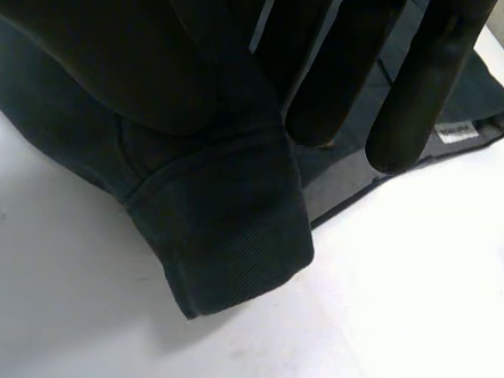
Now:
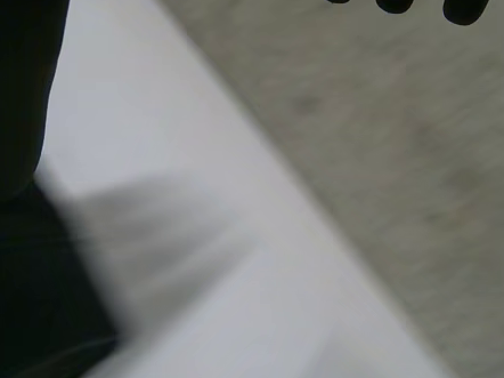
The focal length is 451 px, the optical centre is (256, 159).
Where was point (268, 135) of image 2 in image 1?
[501, 40]
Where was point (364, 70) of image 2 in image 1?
out of view
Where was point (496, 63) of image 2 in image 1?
out of view
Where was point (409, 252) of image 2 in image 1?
out of view
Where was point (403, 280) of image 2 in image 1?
out of view
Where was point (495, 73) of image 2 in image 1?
out of view
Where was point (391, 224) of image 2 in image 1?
out of view
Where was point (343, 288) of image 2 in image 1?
out of view
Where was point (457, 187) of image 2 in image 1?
out of view
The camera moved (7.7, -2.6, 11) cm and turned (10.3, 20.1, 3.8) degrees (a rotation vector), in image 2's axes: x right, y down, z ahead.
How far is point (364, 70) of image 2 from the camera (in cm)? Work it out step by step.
In image 1: out of view, so can't triangulate
Depth ≈ 53.7 cm
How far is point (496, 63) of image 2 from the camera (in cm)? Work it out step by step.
In image 1: out of view, so can't triangulate
Depth ≈ 48.6 cm
